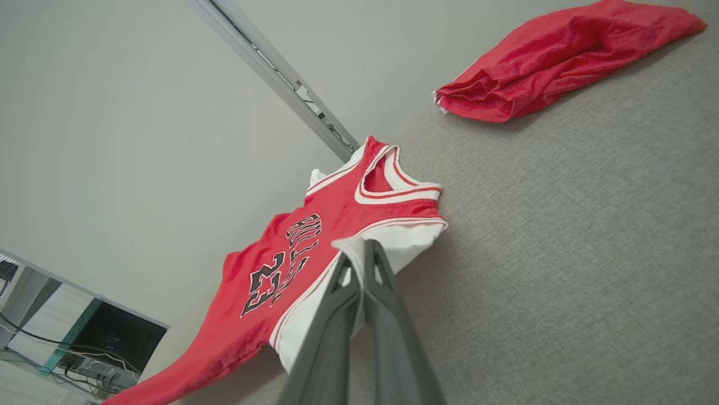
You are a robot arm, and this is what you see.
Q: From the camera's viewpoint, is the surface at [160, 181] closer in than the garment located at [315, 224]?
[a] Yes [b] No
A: [b]
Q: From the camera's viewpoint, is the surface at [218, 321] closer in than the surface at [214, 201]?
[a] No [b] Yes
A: [b]
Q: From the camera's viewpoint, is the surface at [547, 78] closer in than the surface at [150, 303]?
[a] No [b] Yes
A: [b]
